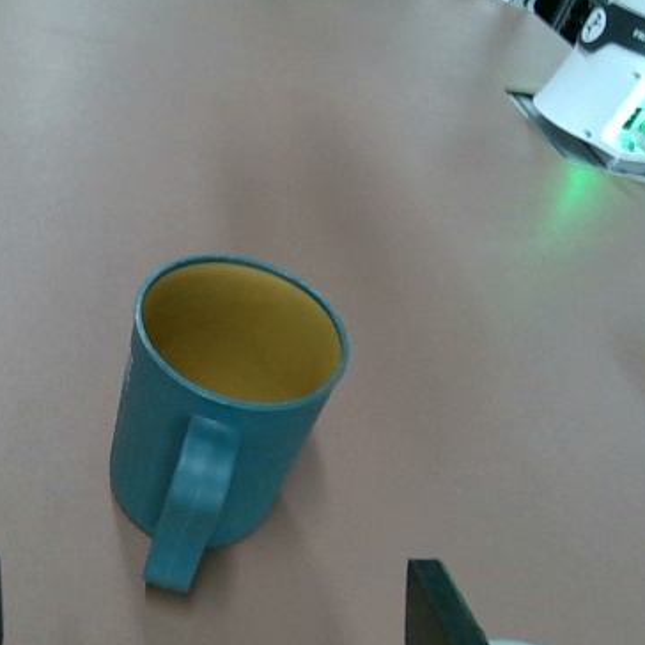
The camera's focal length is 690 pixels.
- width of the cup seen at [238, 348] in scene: 7.1 cm
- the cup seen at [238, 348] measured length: 11.9 cm
